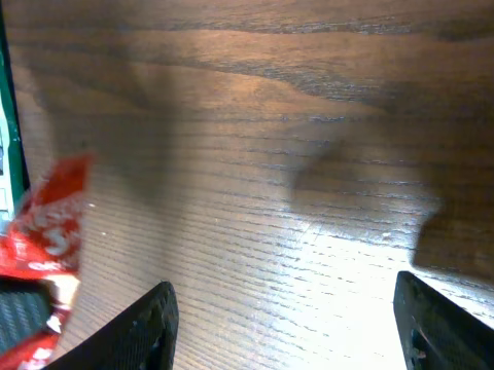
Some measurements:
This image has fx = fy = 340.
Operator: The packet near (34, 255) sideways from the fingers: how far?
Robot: 3.0 inches to the left
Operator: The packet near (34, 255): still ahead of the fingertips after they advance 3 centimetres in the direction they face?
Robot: no
